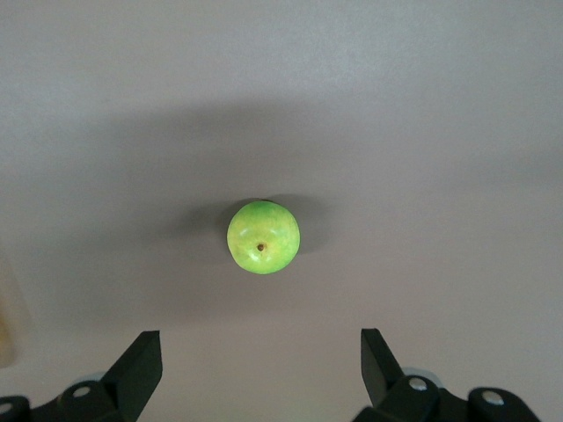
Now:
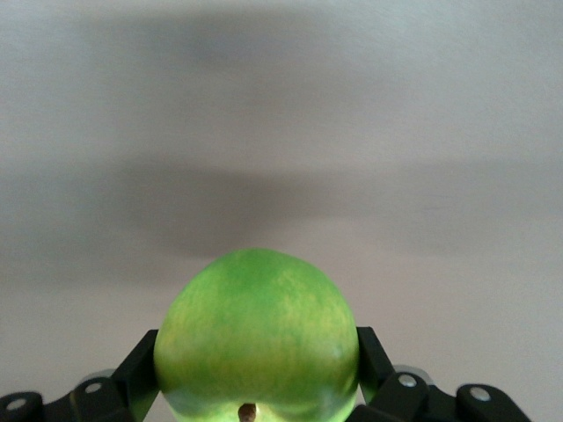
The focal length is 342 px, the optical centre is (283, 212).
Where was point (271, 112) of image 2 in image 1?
[223, 156]
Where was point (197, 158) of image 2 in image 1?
[182, 187]
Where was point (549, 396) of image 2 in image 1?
[454, 347]
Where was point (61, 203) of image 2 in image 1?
[95, 225]
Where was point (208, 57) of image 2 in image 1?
[185, 129]
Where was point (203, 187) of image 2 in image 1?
[186, 206]
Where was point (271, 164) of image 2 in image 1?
[227, 187]
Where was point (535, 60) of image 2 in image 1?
[363, 116]
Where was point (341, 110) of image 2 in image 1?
[264, 151]
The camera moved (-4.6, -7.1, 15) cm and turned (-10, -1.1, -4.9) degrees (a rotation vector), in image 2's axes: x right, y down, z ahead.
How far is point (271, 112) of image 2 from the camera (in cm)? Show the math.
Match in image 1: (223, 156)
Lens distortion: small
Corrected for the turn = (223, 156) rotated by (10, 1.1, 4.9) degrees = (235, 88)
Shift in x = 235 − 271 = -36 px
Pixels from centre = 235 − 283 = -48 px
Depth = (focal length × move right − pixels from centre × move ahead) / shift = (342 × (-4.6) − (-48) × 15) / (-36) = (-1573.2 − (-720)) / (-36) = -853.2 / (-36) = 23.7 cm
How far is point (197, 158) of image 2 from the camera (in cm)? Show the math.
Match in image 1: (182, 187)
Lens distortion: small
Corrected for the turn = (182, 187) rotated by (10, 1.1, 4.9) degrees = (191, 117)
Shift in y = 117 − 158 = -41 px
Pixels from centre = 117 − 212 = -95 px
Depth = (focal length × move down − pixels from centre × move ahead) / shift = (342 × (-7.1) − (-95) × 15) / (-41) = (-2428.2 − (-1425)) / (-41) = -1003.2 / (-41) = 24.5 cm
